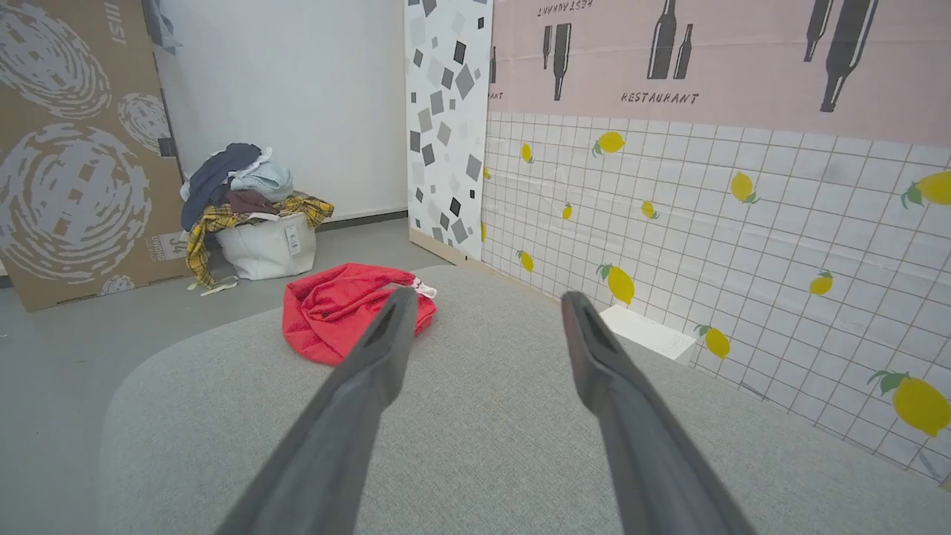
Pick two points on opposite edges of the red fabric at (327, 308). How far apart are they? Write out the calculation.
True size ≈ 12.8 cm
Opposite edges: (292, 347), (367, 265)
Size in pixels = √((367 - 292)² + (347 - 265)²) = 111 px
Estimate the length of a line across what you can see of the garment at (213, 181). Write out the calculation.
True size ≈ 36.1 cm
Opposite edges: (181, 216), (248, 144)
Size in pixels = √((248 - 181)² + (216 - 144)²) = 98 px
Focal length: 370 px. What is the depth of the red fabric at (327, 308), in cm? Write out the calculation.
Depth = focal length · true size / size in pixels = 370 · 12.8 / 111 = 42.7 cm
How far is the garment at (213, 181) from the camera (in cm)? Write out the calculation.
Depth = focal length · true size / size in pixels = 370 · 36.1 / 98 = 136.3 cm
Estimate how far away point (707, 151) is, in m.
0.770
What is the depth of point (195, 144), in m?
1.484
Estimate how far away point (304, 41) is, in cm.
160.1
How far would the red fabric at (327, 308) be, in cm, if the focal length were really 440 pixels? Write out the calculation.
Depth = focal length · true size / size in pixels = 440 · 12.8 / 111 = 50.7 cm
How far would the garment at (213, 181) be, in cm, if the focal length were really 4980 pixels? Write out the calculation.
Depth = focal length · true size / size in pixels = 4980 · 36.1 / 98 = 1834.5 cm
